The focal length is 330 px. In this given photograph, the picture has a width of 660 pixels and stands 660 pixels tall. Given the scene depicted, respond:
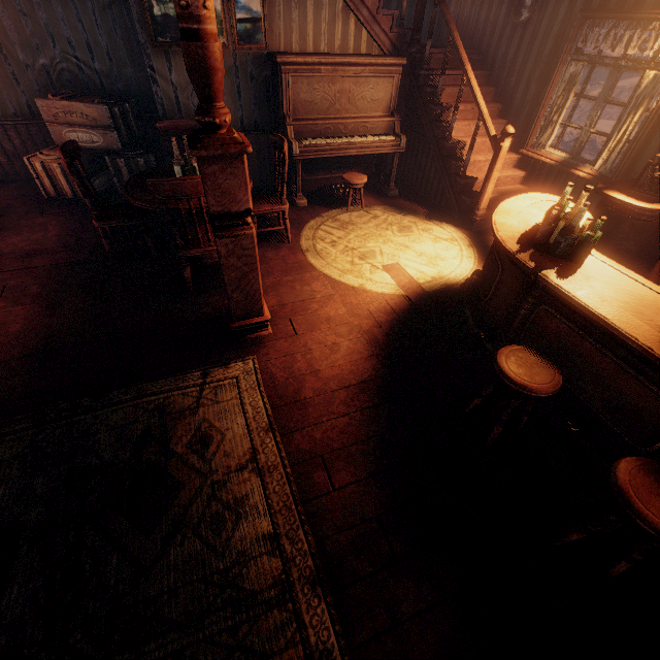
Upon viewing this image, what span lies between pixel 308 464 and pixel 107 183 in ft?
19.0

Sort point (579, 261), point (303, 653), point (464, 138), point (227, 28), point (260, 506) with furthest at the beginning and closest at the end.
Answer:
point (464, 138) > point (227, 28) > point (579, 261) > point (260, 506) > point (303, 653)

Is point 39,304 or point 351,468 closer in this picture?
point 351,468

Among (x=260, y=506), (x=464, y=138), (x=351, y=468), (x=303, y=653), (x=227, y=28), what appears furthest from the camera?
(x=464, y=138)

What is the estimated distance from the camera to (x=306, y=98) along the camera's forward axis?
484 cm

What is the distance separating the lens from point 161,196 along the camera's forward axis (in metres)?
2.85

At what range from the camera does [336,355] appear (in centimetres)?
305

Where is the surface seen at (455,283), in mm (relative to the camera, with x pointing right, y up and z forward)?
(1499, 562, 3949)

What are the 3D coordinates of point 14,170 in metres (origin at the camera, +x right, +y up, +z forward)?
(-5.32, 2.69, 5.57)

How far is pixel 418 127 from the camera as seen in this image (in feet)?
18.8

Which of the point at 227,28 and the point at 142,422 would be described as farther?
the point at 227,28

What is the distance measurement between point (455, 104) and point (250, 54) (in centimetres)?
305

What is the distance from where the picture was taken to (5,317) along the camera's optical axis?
127 inches

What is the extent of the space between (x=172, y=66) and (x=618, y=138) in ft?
19.4

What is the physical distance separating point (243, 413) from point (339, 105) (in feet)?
16.0

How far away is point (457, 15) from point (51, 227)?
7626mm

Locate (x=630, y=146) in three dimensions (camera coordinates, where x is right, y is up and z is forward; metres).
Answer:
(3.66, 2.23, 4.02)

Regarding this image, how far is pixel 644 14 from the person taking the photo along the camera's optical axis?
3.64m

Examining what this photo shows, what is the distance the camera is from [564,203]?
2598 mm

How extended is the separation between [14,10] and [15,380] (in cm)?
541

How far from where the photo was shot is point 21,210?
484cm

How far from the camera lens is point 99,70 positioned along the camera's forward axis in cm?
519

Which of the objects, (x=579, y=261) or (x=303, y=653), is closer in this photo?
(x=303, y=653)
